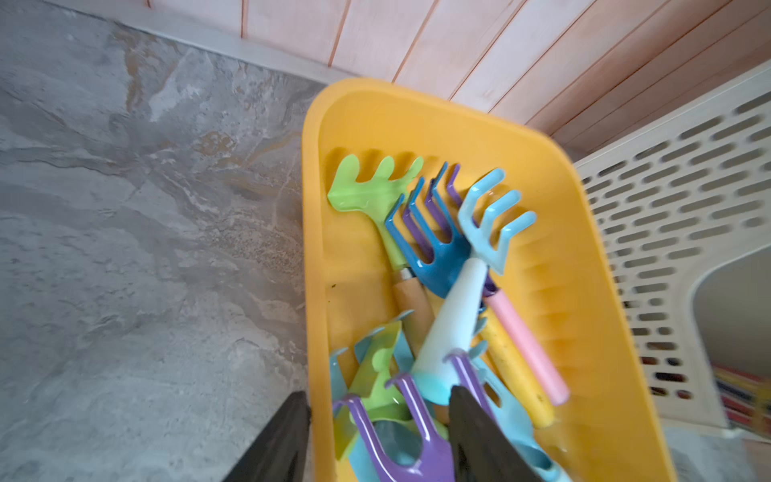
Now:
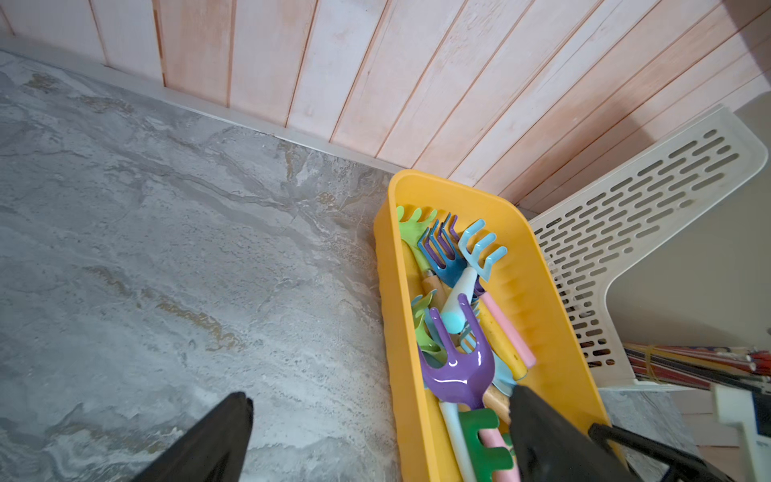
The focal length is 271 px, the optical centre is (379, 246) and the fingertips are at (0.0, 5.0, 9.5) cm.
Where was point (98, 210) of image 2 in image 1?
out of view
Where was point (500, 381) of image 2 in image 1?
[518, 445]
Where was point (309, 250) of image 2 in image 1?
[171, 250]
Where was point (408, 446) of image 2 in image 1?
out of view
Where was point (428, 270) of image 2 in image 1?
[403, 267]
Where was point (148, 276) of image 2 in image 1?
out of view
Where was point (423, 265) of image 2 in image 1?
[395, 258]
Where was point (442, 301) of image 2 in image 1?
[424, 327]
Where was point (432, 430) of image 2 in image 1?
out of view
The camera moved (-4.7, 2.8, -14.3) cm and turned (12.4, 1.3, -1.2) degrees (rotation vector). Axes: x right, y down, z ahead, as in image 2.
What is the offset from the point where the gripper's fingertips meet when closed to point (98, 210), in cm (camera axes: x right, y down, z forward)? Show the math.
Same point in image 1: out of view, so can't triangulate
Depth ~ 21.6 cm
Right of the camera ~ -22.4 cm
Down from the camera ~ -2.7 cm
From the fingertips = (right, down, depth) - fingertips = (-22.4, -2.7, 21.6) - (0.0, 5.0, 9.5) = (-22.4, -7.7, 12.1) cm
If I closed now, would that point be between the fingertips? no
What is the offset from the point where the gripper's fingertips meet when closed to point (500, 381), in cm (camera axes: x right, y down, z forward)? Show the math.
Same point in image 1: (518, 445)
Lens distortion: small
Corrected for the turn = (518, 445) rotated by (-12.4, -1.3, 1.2) degrees = (534, 554)
Shift in y = 554 - 381 = 173 px
Pixels from centre = 554 - 246 = 308 px
Depth = (focal length * move down - pixels from centre * move ahead) / shift = (271 * 2.8 - 308 * (-14.3)) / 173 = (758.8 - (-4404.4)) / 173 = 5163.2 / 173 = 29.8 cm
Right of the camera ~ 13.5 cm
Down from the camera ~ 13.9 cm
From the fingertips = (right, down, depth) - fingertips = (13.5, 13.9, 29.8) - (0.0, 5.0, 9.5) = (13.5, 8.9, 20.3) cm
If I closed now, would that point be between the fingertips? no
